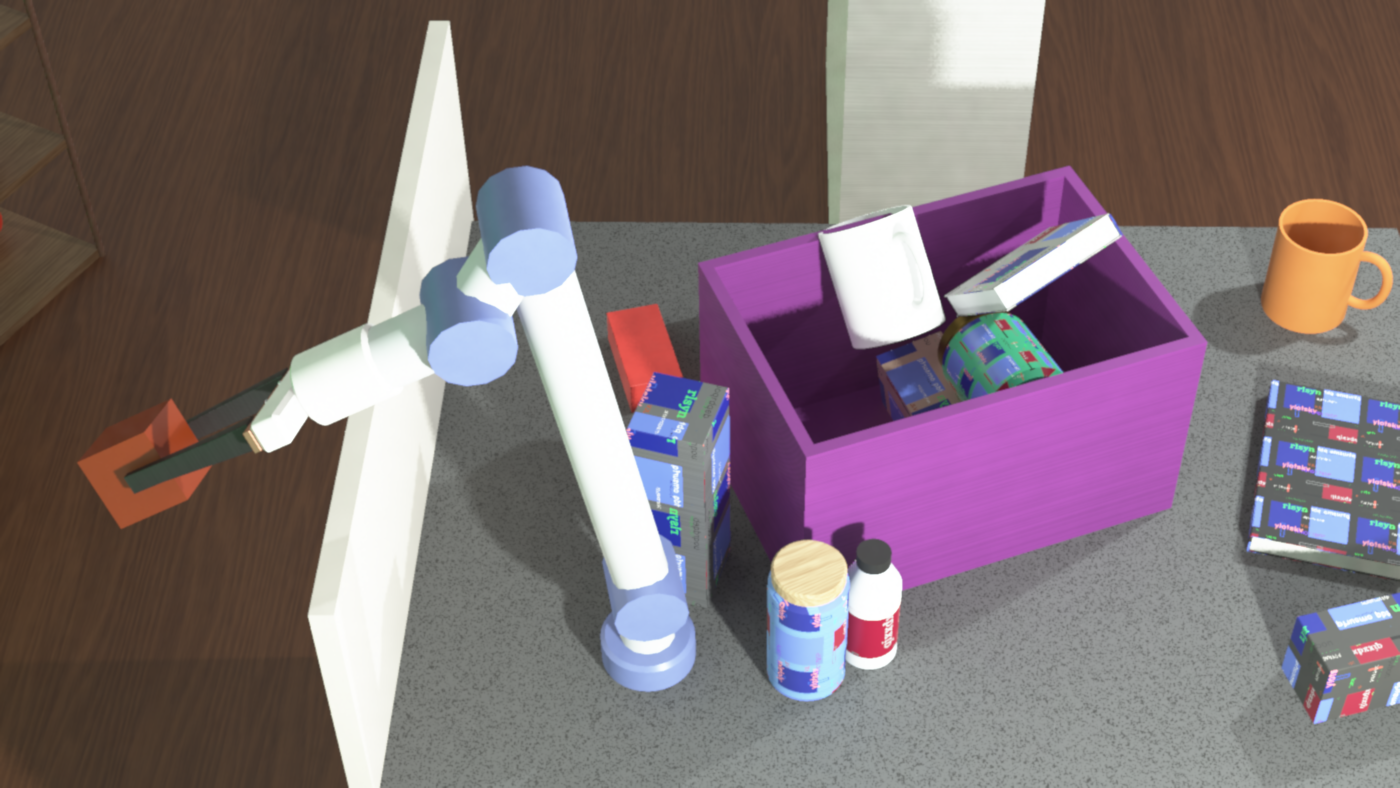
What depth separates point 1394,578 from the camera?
1.938m

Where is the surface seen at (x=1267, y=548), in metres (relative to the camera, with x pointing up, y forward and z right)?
(-0.144, 1.958, 0.527)

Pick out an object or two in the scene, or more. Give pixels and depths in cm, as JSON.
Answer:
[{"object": "book", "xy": [1033, 265], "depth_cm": 180.5}]

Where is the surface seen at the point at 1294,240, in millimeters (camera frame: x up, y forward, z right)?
(159, 2185, 617)

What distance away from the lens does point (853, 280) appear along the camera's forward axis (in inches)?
75.53

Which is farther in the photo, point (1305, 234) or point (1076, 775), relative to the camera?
point (1305, 234)

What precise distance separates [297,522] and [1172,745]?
1.596 metres

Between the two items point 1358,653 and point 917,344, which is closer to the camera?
point 1358,653

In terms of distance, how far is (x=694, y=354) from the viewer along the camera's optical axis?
2.160 metres

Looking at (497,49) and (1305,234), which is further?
(497,49)

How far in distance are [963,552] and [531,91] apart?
6.663 feet

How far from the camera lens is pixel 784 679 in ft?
6.021

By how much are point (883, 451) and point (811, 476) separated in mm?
66

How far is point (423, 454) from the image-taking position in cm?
200.7

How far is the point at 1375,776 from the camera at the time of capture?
1789 millimetres

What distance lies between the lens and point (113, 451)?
1.569m

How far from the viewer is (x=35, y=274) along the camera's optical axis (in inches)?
134.66

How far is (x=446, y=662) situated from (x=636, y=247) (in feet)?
1.898
